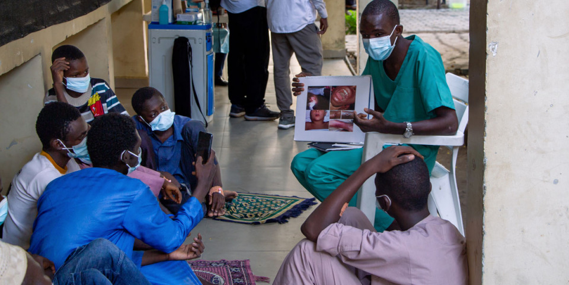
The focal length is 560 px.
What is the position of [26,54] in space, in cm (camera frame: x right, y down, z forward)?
(-165, -56, 362)

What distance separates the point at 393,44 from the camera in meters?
2.97

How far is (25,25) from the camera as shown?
10.9 ft

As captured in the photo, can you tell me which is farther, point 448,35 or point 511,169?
point 448,35

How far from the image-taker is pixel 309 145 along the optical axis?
139 inches

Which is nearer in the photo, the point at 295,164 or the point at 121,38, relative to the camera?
the point at 295,164

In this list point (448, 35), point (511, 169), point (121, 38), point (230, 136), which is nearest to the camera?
point (511, 169)

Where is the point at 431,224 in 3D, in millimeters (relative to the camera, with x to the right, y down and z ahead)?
(527, 294, 2014)

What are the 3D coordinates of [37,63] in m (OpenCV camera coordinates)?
(-1.69, -0.54, 3.85)

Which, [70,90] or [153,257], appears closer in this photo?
[153,257]

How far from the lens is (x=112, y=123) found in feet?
7.76

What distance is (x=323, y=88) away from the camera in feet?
11.0

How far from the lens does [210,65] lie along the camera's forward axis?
6270 mm

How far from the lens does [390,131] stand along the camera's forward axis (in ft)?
9.32

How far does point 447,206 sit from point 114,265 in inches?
73.9

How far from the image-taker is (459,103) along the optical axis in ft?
11.2

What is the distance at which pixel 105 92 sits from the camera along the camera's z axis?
385 centimetres

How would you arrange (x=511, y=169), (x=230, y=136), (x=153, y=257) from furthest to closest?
(x=230, y=136) → (x=153, y=257) → (x=511, y=169)

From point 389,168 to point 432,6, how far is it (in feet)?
60.9

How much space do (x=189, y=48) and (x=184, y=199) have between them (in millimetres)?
2560

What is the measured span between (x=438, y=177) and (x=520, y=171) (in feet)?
4.54

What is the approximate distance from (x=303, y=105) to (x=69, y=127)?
137 centimetres

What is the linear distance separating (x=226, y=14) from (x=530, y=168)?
252 inches
